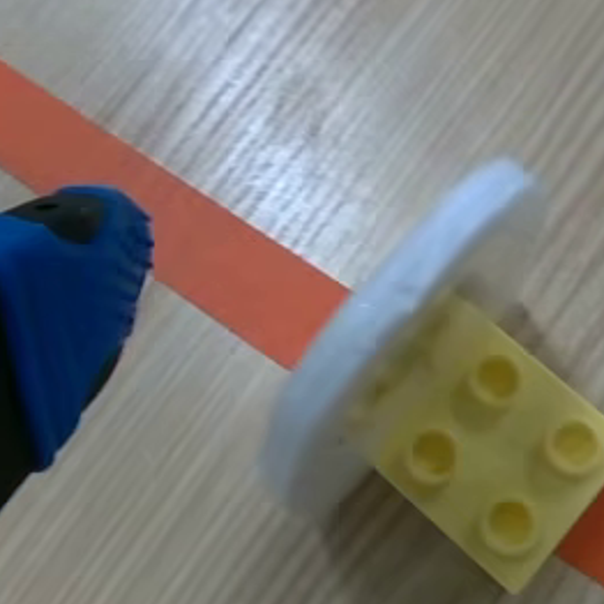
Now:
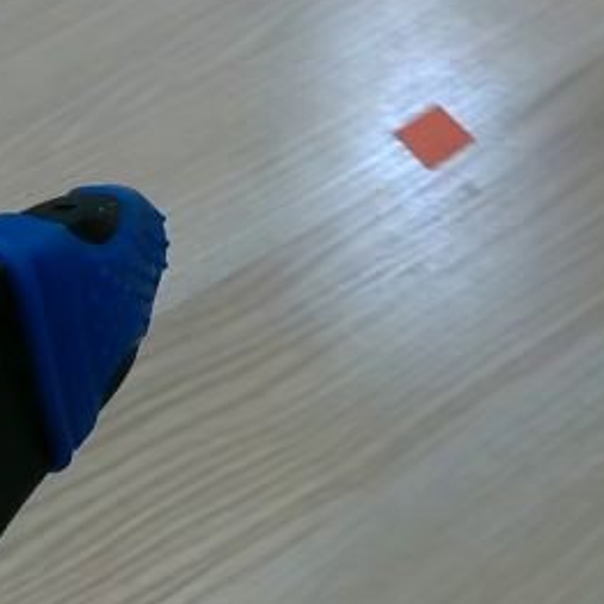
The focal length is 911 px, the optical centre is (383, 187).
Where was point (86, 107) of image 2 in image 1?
out of view
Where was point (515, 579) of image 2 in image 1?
out of view
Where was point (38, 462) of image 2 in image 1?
on the gripper
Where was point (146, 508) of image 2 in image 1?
out of view
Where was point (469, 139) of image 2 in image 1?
out of view
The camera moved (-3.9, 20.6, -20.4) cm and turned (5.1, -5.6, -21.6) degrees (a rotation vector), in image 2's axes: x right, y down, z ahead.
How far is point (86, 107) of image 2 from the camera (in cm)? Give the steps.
Same point in image 1: out of view, so can't triangulate
Depth by eye: about 33.0 cm
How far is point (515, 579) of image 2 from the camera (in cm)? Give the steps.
Same point in image 1: out of view, so can't triangulate
Depth by eye: about 25.1 cm
